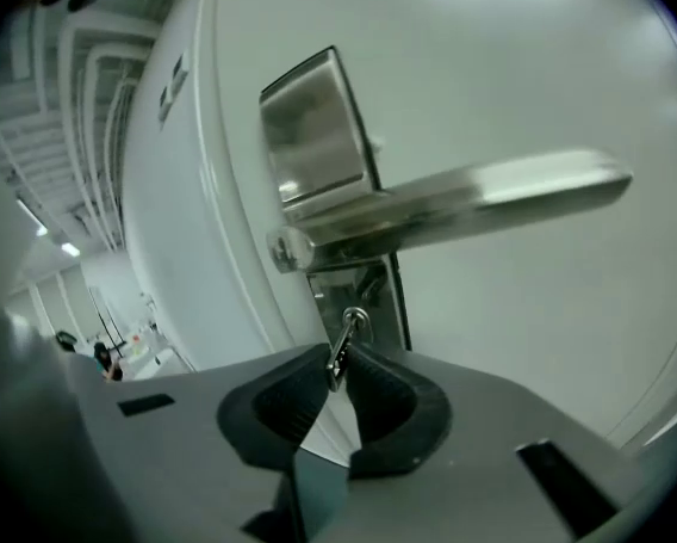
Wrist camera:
Input: What's the camera depth reading for the point at 486,344? (in mm) Number only.
Output: 112
Input: So how far is the point at 430,124 from the point at 409,368? (in mm) Number only.
Output: 126
Input: Guess how far the point at 430,124 is from the lens. (in mm) Number only.
Output: 76
Input: what is distance between the point at 448,303 and the point at 360,292
(in mm) Number only.
Output: 63
Input: I want to know how far the point at 409,368 is from the camera. (in mm) Number only.
Output: 73
Input: How far is the point at 424,295 from where the picture was taken? (in mm) Number only.
Output: 118
Input: How far is the point at 360,292 from me, looking through this camera? (in mm) Number only.
Output: 131
